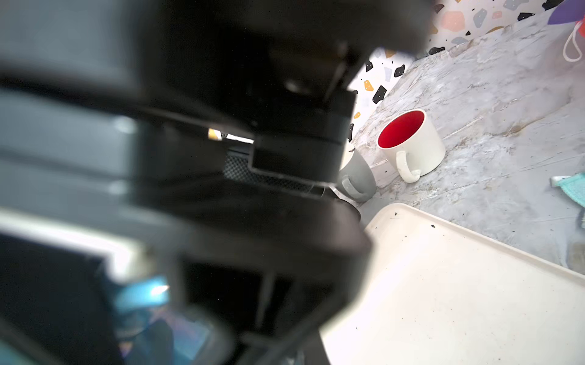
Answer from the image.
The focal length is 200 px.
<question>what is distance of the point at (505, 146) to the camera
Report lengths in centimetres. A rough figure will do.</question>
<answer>Estimated at 29 centimetres.</answer>
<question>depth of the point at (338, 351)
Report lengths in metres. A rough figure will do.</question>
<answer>Approximately 0.29 metres.</answer>
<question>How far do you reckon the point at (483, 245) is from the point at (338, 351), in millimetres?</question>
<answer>I'd say 224 millimetres.</answer>
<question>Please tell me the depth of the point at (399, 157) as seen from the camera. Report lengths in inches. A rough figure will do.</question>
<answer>Depth: 13 inches.</answer>
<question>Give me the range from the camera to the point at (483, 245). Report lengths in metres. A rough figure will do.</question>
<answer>Somewhere near 0.24 metres.</answer>
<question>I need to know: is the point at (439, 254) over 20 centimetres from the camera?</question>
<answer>yes</answer>
